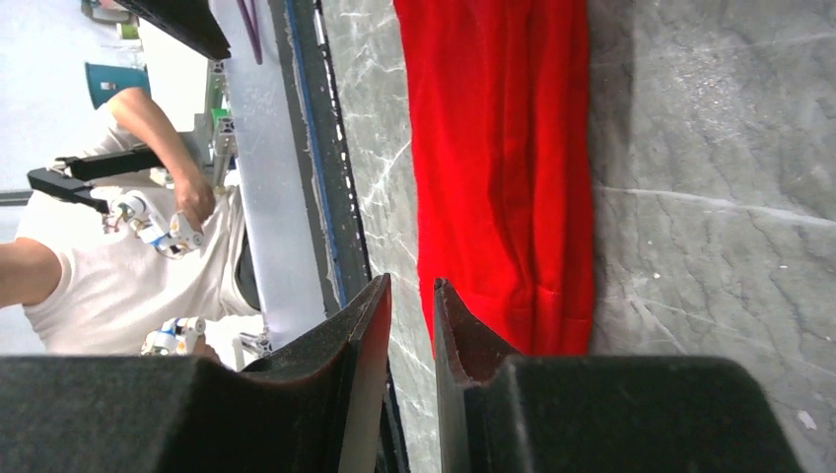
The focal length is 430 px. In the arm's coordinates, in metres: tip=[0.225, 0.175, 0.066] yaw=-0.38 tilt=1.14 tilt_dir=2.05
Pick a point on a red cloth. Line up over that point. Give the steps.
Red cloth: at (495, 51)
Spot straight below the gripper: (485, 272)
Gap right in the picture ≈ 0.010 m
Gap up in the picture ≈ 0.078 m
Picture right, in the arm's axes = (cos(yaw), sin(yaw)) = (cos(-0.38), sin(-0.38)) = (0.929, -0.371)
Picture up, in the arm's axes = (-sin(yaw), cos(yaw)) = (0.371, 0.929)
Move = gap right * picture right + gap up * picture up = 0.010 * (0.929, -0.371) + 0.078 * (0.371, 0.929) = (0.038, 0.069) m
New position = tip + move = (0.225, 0.175) + (0.038, 0.069) = (0.263, 0.244) m
Length of the move = sqrt(0.038^2 + 0.069^2) = 0.079 m
Lined up already (within 0.02 m)? 0.079 >= 0.02, so no
